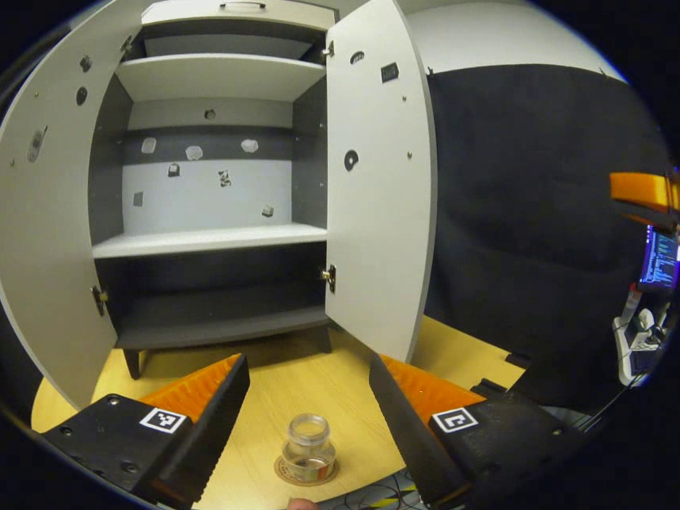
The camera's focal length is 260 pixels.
Less than 80 cm from the camera: is that where the grey cabinet at 207,198 is?
=> Yes.
Who is nearer to the camera, the spot at 167,264 or the spot at 104,286? Reply in plain English.
=> The nearer one is the spot at 104,286.
What's the camera's distance to the spot at 202,93, in centimeters? Reply in plain English.
=> 47.8 cm or so.
Depth estimate for the spot at 215,211, please. Give it in centimeters. Reply in plain English.
=> Close to 60.9 cm.
Please tell me the depth of the spot at 280,99 as seen from the camera. Give it in centimeters. Reply in plain English.
=> The depth is 60.4 cm.
Which is farther away in this picture, the spot at 143,303 or the spot at 423,326? Reply in plain English.
=> Looks like the spot at 423,326.
